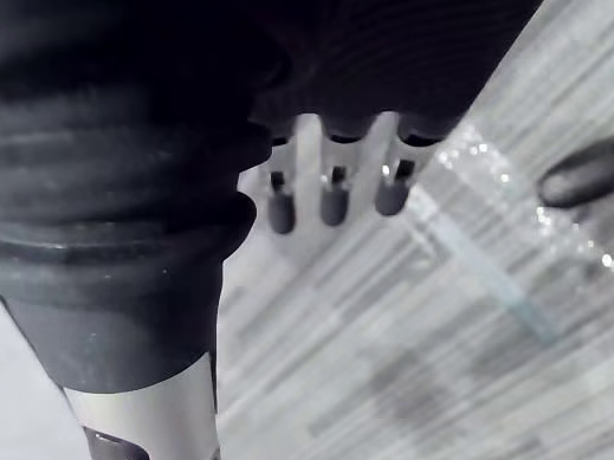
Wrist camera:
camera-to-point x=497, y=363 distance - 21.1 in.
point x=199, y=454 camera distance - 3.1 in.
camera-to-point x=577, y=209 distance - 19.2 in.
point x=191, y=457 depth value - 3.0 in.
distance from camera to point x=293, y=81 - 2.7 in.
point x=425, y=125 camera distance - 4.4 in.
